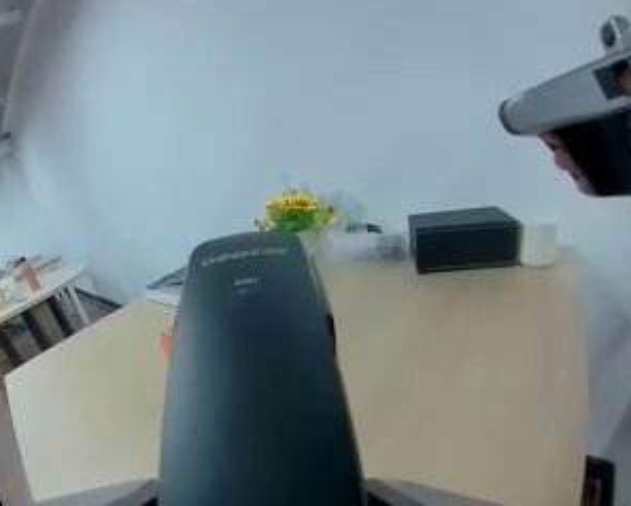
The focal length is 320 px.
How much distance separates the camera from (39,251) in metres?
3.536

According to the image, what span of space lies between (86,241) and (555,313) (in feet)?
10.605

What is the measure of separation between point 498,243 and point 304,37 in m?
0.767

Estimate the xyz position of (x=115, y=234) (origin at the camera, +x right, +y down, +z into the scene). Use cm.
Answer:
(-143.4, -18.8, 209.7)

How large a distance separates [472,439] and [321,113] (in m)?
0.921

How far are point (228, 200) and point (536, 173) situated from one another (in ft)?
3.510

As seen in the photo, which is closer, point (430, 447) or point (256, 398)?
point (256, 398)

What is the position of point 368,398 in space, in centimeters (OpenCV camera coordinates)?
(6.5, 16.5, 34.5)

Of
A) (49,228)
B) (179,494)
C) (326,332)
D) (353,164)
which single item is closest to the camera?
(179,494)

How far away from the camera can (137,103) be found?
4.776 feet

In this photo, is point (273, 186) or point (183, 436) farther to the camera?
point (273, 186)

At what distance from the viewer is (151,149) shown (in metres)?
1.517

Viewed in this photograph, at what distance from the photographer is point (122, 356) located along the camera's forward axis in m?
0.526

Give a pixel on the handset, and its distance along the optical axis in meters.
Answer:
[253,475], 0.072 meters

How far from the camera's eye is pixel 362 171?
951 millimetres

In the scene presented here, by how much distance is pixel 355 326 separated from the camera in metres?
0.504

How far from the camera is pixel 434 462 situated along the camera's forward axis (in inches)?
9.78

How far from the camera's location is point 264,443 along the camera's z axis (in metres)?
0.078
